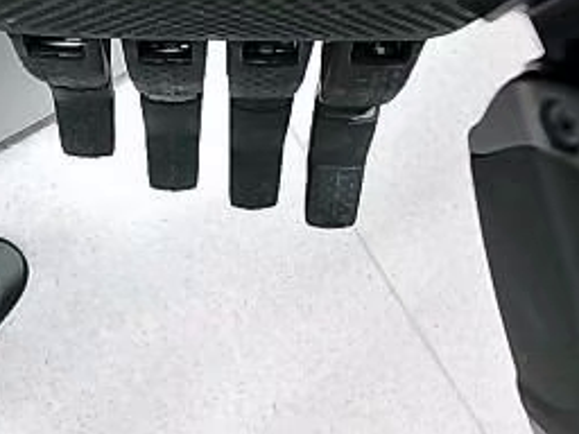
### What is the depth value of the surface at (552,163)? Spell it out.
seven centimetres

### What is the depth value of the surface at (179,227)? Spell it out.
sixty-one centimetres

### What is the depth value of the surface at (446,276)? Spell it out.
sixty-nine centimetres

### What is the depth value of the surface at (507,324)? Spell it out.
nine centimetres

### What is the depth value of the surface at (50,28)? Spell it out.
nine centimetres

